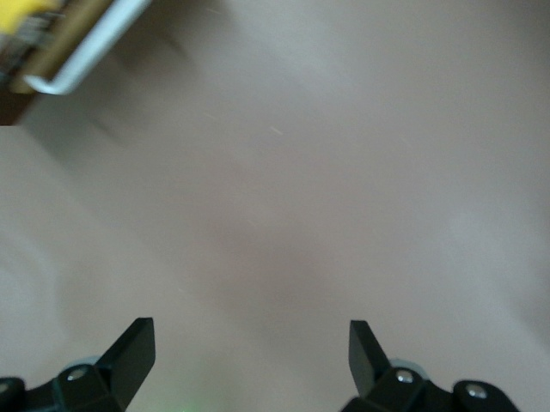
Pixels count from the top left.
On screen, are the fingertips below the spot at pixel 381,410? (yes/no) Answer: no
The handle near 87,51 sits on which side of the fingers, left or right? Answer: left
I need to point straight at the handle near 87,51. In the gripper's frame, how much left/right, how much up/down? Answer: left 194 millimeters; up 206 millimeters
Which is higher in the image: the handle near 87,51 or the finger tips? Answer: the handle near 87,51
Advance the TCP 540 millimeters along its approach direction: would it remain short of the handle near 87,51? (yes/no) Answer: no
